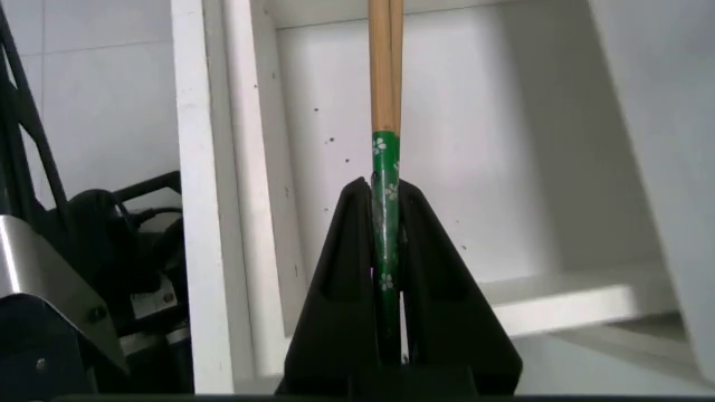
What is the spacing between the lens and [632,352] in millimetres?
206

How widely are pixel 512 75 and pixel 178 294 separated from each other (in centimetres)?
48.6

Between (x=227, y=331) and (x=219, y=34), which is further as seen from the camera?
(x=219, y=34)

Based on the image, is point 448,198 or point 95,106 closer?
point 448,198

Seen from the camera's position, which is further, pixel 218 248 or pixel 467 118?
pixel 467 118

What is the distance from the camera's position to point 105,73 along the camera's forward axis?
0.73 m

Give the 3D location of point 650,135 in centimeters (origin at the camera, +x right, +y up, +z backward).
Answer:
(13.4, 3.0, -16.2)

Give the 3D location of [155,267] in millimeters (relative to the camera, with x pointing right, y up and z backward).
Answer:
(-262, -87, -483)

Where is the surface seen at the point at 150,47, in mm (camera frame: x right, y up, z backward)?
(-414, 316, -739)

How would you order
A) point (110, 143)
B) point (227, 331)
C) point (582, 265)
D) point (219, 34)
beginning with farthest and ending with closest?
1. point (110, 143)
2. point (582, 265)
3. point (219, 34)
4. point (227, 331)

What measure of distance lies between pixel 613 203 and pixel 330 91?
286 mm

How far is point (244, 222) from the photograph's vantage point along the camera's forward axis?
20.4 cm

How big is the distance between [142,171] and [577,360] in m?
0.73

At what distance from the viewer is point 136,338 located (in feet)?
1.54

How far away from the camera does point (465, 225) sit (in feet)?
1.09

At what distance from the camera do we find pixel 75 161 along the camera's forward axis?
700mm

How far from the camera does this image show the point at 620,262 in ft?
1.05

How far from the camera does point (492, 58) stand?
358 millimetres

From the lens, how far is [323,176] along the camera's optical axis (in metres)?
0.35

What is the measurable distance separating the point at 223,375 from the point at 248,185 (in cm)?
9.9

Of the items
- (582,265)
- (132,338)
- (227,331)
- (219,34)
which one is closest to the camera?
(227,331)

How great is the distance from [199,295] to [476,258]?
0.24 meters

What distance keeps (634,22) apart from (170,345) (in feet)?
1.83
